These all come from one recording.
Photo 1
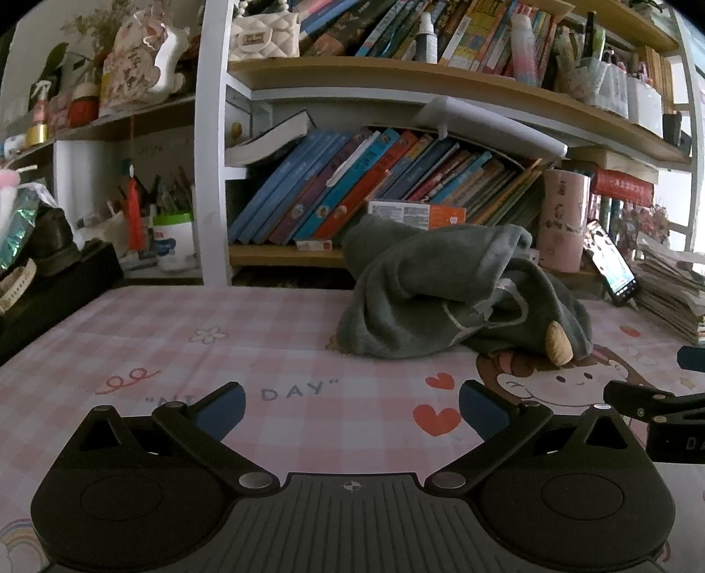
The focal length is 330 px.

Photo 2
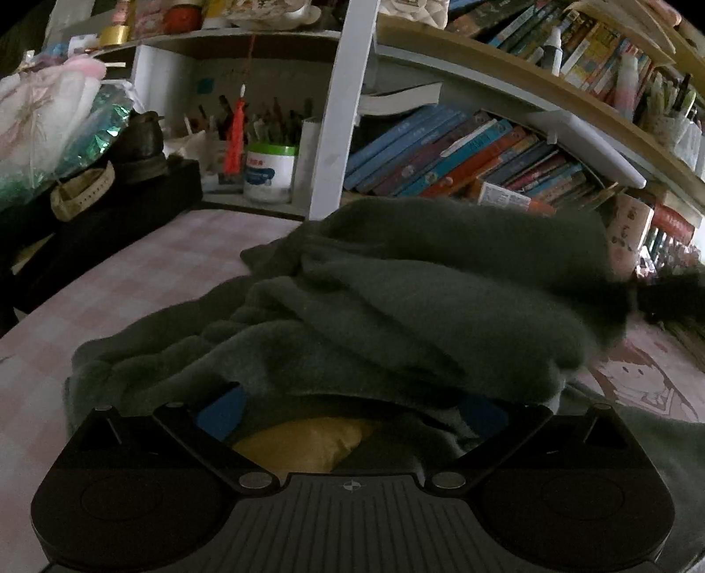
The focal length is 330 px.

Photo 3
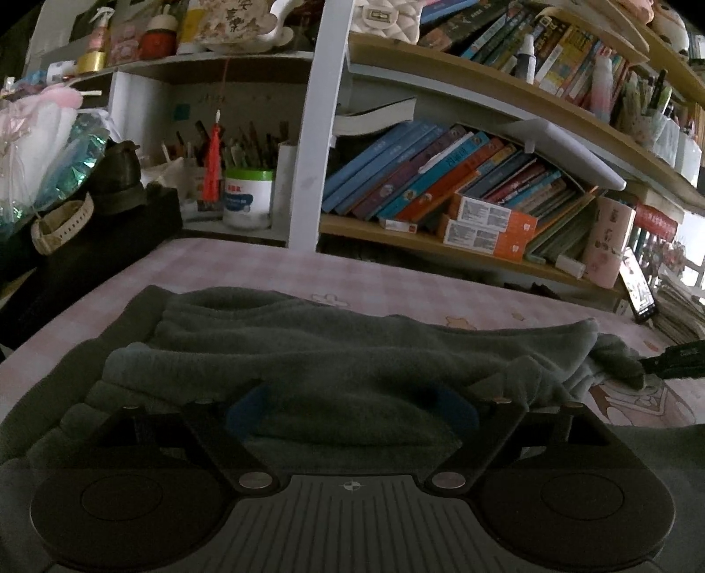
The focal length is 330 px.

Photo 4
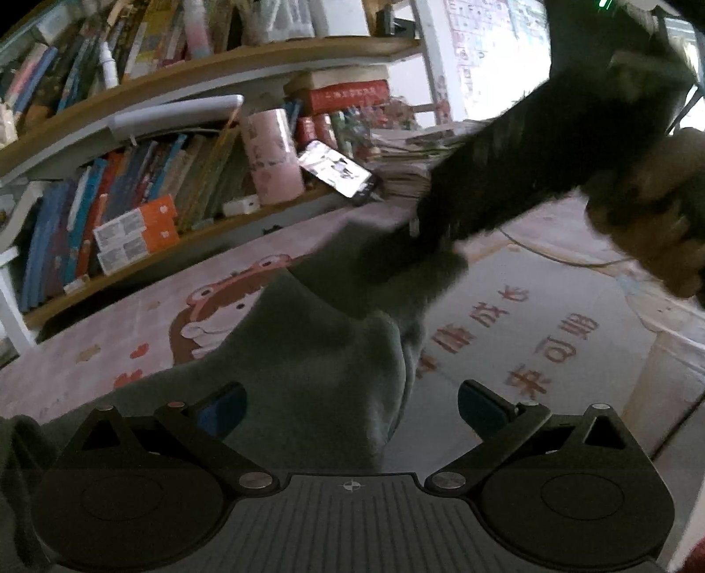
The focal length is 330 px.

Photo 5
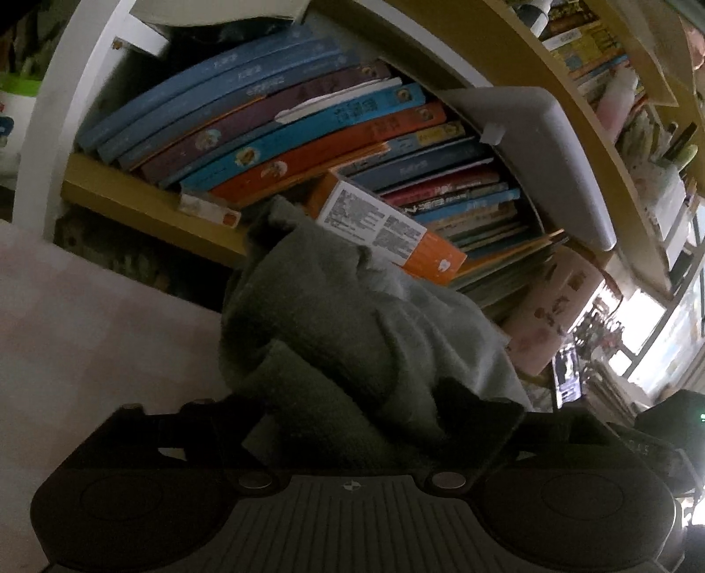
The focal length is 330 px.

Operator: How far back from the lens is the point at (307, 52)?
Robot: approx. 0.221 m
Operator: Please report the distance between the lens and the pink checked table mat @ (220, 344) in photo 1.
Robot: approx. 0.298 m
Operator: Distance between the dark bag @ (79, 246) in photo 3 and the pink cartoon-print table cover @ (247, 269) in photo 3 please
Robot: approx. 0.212 m
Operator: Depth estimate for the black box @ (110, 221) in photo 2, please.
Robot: approx. 0.285 m
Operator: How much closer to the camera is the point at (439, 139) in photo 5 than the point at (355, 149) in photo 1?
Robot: 0.180 m
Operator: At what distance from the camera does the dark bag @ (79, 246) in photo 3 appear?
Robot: approx. 0.271 m
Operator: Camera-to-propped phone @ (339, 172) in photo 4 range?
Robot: approx. 0.567 m
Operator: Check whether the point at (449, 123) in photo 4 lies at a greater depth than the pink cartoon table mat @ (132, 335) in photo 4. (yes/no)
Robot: yes
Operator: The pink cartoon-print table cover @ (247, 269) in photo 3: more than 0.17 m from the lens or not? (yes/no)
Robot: yes
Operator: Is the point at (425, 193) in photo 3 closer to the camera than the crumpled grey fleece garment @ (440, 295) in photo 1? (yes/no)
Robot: no
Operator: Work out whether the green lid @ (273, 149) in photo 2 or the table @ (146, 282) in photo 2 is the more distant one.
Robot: the green lid
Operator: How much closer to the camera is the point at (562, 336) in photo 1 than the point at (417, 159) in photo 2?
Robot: 0.229 m
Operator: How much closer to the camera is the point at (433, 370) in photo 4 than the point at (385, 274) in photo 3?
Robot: 0.242 m
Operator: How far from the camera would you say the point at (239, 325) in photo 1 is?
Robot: approx. 0.341 m
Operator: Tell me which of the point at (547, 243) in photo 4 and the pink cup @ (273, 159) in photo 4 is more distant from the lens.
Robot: the pink cup @ (273, 159) in photo 4
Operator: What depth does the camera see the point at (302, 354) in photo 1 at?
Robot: approx. 0.292 m
